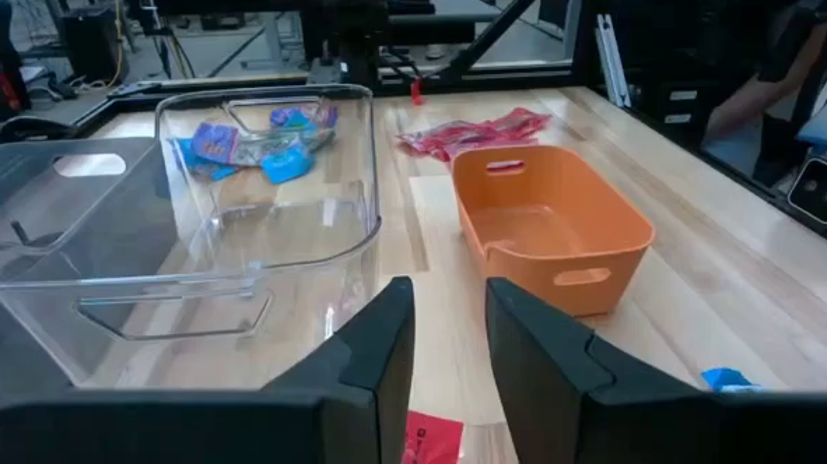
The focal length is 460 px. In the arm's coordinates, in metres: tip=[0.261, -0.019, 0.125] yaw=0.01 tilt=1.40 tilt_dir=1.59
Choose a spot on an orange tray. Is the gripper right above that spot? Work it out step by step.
Orange tray: at (560, 235)
Spot straight below the gripper: below the picture
Gap right in the picture ≈ 0.106 m
Gap up in the picture ≈ 0.223 m
Picture right, in the arm's axes = (cos(yaw), sin(yaw)) = (cos(0.01), sin(0.01)) = (1.000, 0.010)
Picture up, in the arm's axes = (-sin(yaw), cos(yaw)) = (-0.010, 1.000)
Move = gap right × picture right + gap up × picture up = 0.106 × (1.000, 0.010) + 0.223 × (-0.010, 1.000) = (0.104, 0.224) m
Target = tip + move = (0.261, -0.019) + (0.104, 0.224) = (0.365, 0.205) m
Distance to move = √(0.104² + 0.224²) = 0.247 m
Lined up (within 0.02 m)? 0.247 ≥ 0.02, so no
